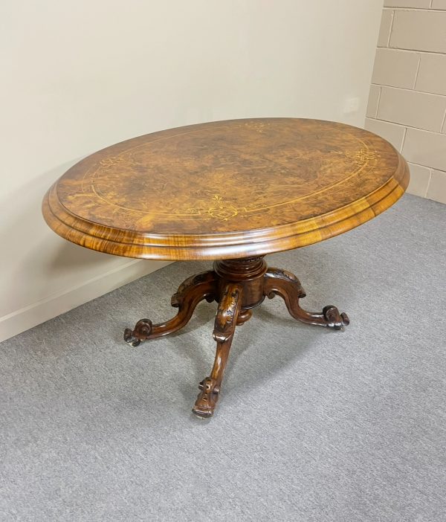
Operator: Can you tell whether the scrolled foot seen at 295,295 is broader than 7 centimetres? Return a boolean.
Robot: True
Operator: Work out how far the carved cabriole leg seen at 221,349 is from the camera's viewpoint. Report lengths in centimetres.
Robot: 242.1 centimetres
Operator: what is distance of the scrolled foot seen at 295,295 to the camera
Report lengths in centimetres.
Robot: 263.6 centimetres
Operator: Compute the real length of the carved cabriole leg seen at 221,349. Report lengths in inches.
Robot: 17.4 inches
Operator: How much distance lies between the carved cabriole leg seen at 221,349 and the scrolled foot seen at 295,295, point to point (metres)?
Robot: 0.377 metres
